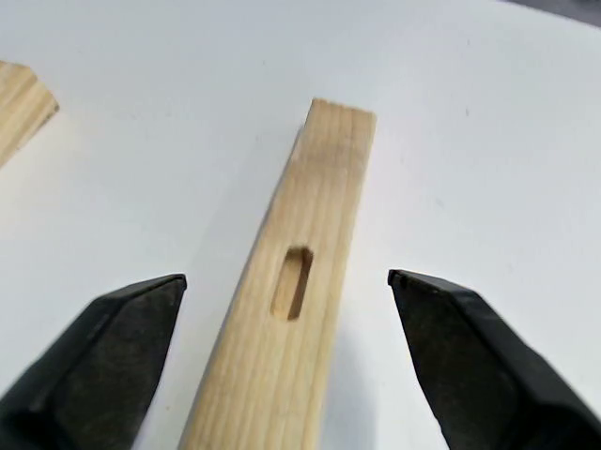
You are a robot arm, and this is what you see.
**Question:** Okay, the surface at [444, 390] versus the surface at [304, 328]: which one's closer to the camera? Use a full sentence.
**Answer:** Looking at the surface at [444, 390] and the surface at [304, 328], the camera sits closer to the surface at [444, 390].

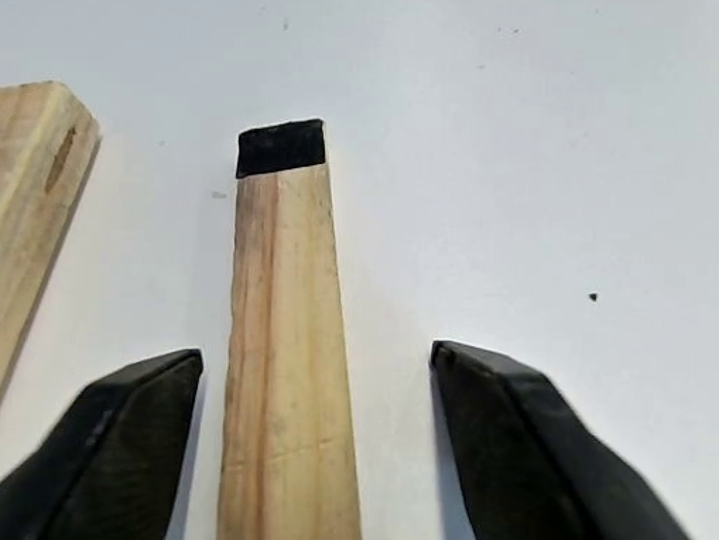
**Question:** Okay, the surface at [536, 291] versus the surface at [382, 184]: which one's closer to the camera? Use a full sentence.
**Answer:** Looking at the surface at [536, 291] and the surface at [382, 184], the camera sits closer to the surface at [536, 291].

